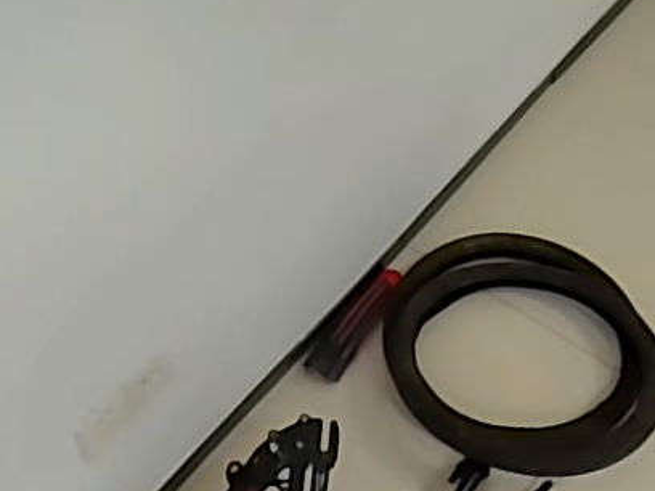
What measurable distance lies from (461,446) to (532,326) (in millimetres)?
278

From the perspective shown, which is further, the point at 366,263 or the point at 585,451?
the point at 366,263

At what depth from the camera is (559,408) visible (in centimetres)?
157.2

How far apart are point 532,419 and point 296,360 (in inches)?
16.94

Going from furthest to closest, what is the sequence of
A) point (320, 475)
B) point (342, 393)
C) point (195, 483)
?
point (342, 393) > point (195, 483) > point (320, 475)

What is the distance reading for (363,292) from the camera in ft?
5.759

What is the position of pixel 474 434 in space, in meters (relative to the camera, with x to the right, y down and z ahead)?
(0.256, 0.328, 1.550)

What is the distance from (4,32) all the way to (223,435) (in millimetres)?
721

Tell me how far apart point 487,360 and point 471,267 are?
0.256 m

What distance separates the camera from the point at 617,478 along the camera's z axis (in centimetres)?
154.1

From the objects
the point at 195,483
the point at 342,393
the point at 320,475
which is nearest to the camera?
the point at 320,475

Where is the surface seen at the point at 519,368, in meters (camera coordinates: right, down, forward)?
(0.345, 0.222, 1.611)

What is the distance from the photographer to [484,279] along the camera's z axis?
1.761 m

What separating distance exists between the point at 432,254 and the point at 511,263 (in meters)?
0.156

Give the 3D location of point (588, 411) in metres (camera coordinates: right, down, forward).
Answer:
(0.459, 0.293, 1.572)

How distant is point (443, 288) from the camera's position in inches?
68.73

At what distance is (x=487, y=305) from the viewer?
169.1 cm

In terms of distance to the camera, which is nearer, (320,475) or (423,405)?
(320,475)

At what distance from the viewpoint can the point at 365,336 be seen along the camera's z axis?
1698 mm

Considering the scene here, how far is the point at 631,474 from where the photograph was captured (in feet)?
5.034

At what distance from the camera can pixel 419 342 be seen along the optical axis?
1.629m

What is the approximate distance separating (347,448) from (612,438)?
0.458m

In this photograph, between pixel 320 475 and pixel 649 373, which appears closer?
pixel 320 475
